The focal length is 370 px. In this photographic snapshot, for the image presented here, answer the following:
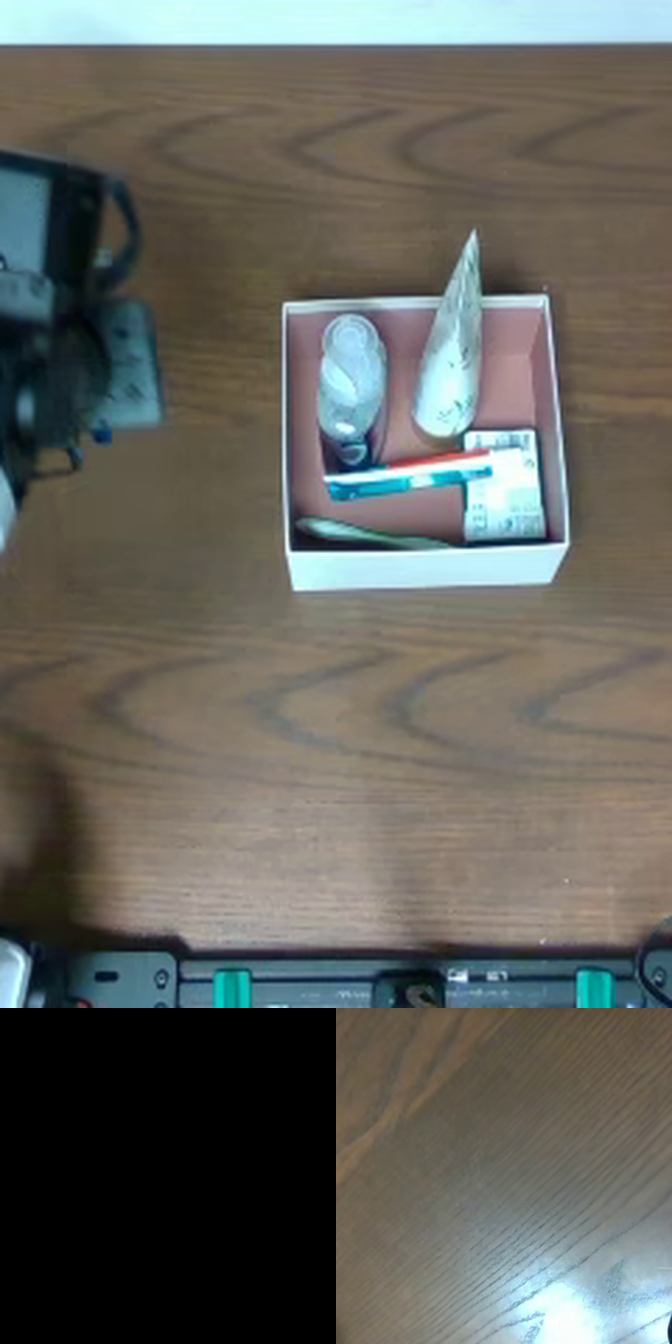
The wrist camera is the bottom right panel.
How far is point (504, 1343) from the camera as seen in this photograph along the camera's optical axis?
291 millimetres

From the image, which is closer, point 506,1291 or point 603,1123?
point 603,1123

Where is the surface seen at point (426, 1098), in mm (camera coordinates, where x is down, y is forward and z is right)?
(-55, 259, -55)

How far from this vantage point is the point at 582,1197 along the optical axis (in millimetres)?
264

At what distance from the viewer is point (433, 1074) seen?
0.256m

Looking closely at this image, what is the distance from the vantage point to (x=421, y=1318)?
0.292 meters

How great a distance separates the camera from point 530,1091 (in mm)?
254

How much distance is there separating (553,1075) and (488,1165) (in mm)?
75

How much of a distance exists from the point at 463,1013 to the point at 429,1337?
0.248 m

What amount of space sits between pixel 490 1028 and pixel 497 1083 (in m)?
0.036

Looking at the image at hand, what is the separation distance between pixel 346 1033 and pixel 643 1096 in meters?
0.207

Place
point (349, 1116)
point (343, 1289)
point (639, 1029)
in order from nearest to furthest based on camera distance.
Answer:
1. point (639, 1029)
2. point (349, 1116)
3. point (343, 1289)

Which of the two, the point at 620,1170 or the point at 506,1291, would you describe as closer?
the point at 620,1170

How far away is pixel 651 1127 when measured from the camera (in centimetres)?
25.3

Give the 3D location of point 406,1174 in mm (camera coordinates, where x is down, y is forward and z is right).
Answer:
(-1, 271, -72)

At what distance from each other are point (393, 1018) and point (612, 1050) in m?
0.149

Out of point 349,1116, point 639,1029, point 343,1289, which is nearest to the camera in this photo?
point 639,1029

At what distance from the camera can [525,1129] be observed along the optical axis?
0.849 feet

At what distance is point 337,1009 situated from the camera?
253mm

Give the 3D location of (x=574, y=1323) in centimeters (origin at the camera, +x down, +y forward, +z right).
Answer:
(11.4, 28.3, 5.4)

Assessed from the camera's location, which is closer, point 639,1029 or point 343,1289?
point 639,1029

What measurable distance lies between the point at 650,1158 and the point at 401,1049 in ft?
0.613

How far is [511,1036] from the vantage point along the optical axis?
24.8cm
